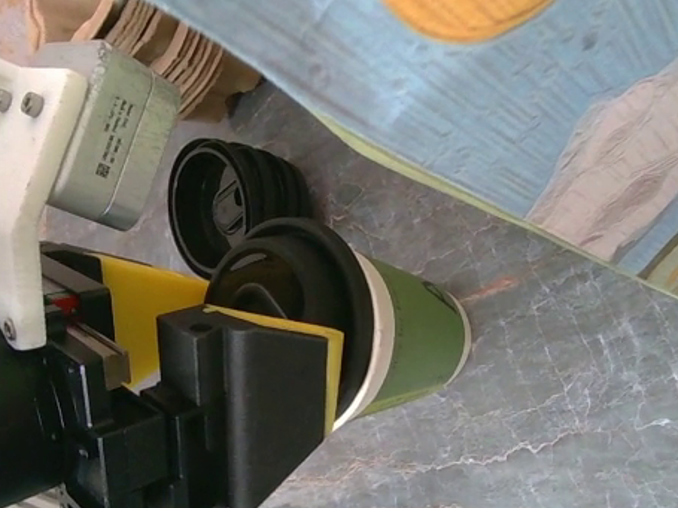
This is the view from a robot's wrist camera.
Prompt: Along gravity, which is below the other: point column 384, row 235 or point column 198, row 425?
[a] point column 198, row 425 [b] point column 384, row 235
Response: [b] point column 384, row 235

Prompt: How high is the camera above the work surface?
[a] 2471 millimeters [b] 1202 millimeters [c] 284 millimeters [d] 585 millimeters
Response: [c] 284 millimeters

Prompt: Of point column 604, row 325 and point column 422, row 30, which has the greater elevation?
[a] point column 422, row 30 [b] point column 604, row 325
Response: [a] point column 422, row 30

